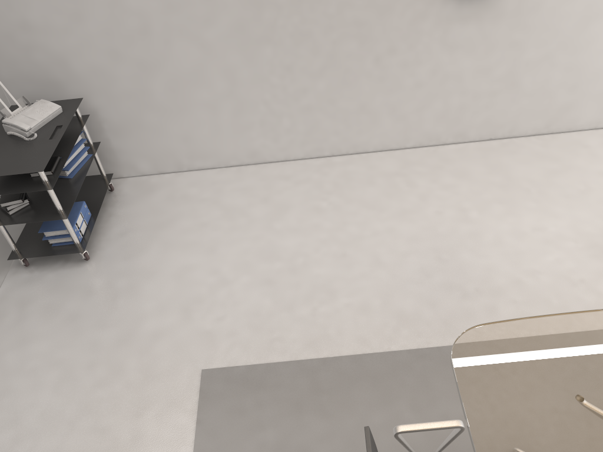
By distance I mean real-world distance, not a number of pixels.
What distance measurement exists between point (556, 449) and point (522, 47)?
323 cm

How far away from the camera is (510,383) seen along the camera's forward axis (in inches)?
82.2

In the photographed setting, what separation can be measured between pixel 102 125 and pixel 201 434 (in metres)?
2.73

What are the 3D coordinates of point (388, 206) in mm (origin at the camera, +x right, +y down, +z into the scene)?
(685, -154, 4088)

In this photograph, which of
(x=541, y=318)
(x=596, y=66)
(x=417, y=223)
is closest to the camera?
(x=541, y=318)

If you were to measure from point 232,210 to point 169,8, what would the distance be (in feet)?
5.13

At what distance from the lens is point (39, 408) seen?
3011 mm

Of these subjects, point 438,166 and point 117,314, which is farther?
point 438,166

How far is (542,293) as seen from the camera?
131 inches

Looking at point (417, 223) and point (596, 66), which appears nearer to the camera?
point (417, 223)

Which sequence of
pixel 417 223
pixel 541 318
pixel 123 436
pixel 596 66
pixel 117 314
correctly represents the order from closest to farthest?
pixel 541 318
pixel 123 436
pixel 117 314
pixel 417 223
pixel 596 66

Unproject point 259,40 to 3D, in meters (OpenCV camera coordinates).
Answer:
(-0.32, -1.40, 3.95)

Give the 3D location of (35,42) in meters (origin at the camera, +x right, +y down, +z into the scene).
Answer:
(-1.97, -1.36, 3.86)

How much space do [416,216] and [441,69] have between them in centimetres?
122

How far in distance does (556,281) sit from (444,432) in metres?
1.35

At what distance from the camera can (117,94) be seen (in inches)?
164

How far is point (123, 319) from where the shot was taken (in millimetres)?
3459

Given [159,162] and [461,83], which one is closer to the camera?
[461,83]

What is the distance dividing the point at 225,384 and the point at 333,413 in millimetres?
647

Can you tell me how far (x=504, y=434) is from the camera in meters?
1.94

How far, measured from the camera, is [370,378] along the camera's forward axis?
117 inches

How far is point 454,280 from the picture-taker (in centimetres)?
346

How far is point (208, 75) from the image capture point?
411 cm
